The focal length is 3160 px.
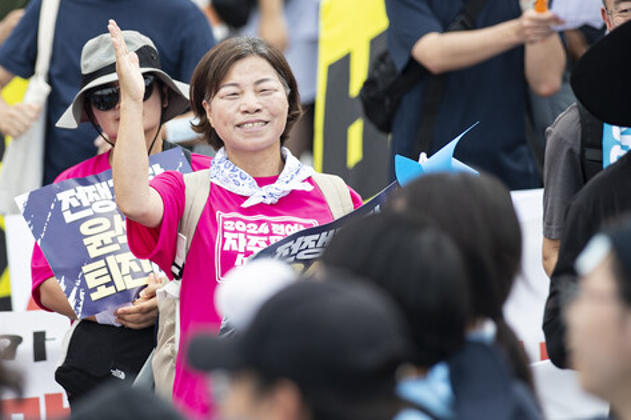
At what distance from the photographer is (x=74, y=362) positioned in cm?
1066

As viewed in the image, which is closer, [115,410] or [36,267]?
[115,410]

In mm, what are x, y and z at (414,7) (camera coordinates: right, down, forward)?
(397, -815, 12732)

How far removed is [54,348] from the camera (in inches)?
492

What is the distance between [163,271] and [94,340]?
1.59ft

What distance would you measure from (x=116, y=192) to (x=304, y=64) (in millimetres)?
8771

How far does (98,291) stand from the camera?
10.4 metres

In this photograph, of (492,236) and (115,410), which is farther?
(492,236)

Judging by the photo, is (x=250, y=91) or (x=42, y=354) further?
(x=42, y=354)

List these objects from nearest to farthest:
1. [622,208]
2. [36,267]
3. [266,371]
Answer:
[266,371] → [622,208] → [36,267]

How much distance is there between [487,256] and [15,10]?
8.66 meters

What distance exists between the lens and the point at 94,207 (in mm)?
10637

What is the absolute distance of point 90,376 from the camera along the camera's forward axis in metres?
10.6

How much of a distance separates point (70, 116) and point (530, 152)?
2298 mm

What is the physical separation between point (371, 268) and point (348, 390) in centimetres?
105

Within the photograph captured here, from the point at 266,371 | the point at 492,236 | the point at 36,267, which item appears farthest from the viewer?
the point at 36,267

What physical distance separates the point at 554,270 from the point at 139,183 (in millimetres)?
1272

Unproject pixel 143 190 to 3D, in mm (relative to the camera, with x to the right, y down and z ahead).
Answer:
(-519, -60, 9542)

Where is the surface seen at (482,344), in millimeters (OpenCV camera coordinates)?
(329, 266, 6277)

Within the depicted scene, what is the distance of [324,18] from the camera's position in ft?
53.0

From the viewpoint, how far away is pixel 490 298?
6.61m

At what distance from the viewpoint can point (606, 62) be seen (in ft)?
30.9

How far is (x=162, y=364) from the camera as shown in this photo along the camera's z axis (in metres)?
9.78
